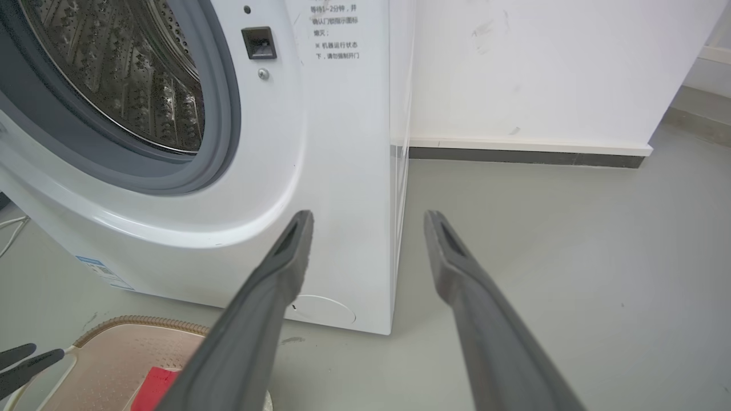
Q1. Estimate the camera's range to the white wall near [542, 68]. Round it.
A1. 69 cm or so.

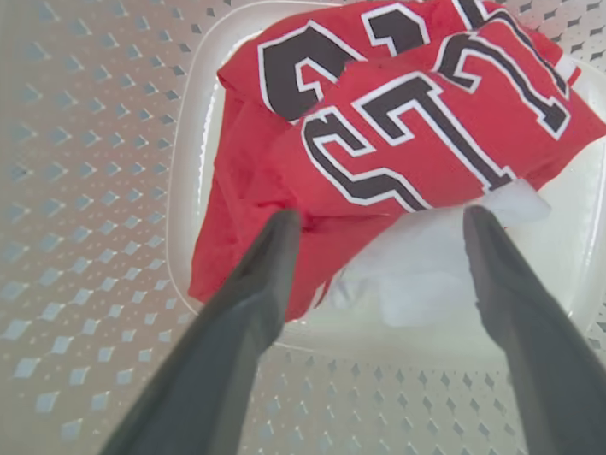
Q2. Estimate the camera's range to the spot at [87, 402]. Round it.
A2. 17 cm or so.

